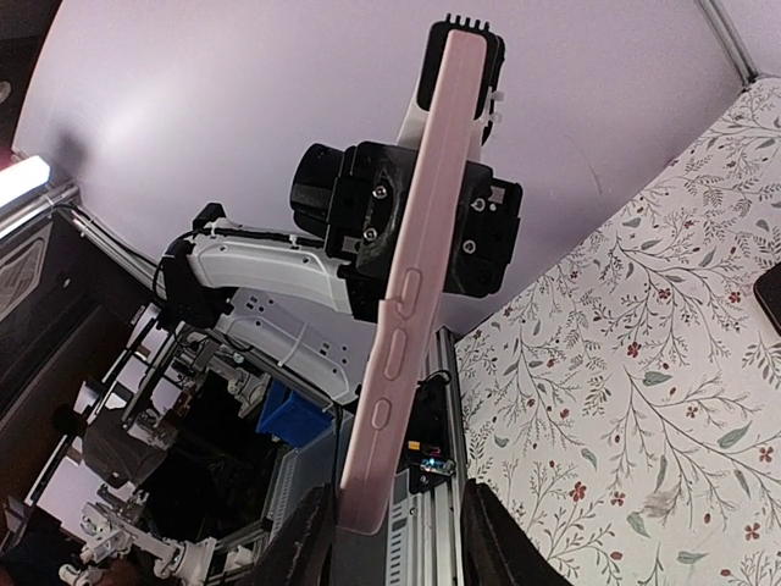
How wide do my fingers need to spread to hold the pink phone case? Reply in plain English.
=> 12 mm, roughly.
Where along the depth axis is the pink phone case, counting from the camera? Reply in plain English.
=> 95 mm, roughly.
